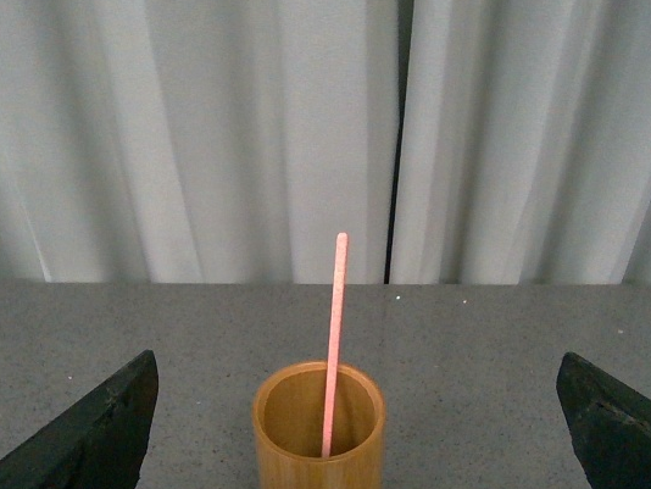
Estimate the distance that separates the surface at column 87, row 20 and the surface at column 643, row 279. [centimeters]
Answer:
77.4 cm
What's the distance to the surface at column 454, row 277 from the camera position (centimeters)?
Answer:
68.5 cm
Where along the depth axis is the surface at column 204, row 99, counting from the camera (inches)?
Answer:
20.8 in
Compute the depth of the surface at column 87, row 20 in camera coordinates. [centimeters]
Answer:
51.5 cm
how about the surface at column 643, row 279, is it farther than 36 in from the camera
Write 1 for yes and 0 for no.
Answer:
0
